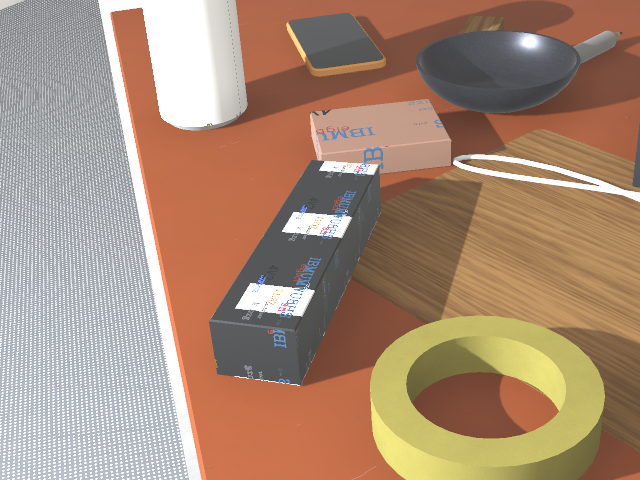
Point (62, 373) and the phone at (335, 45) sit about 50.6 inches from each other.
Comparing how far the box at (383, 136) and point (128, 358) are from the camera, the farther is point (128, 358).
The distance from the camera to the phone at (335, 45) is 36.3 inches.
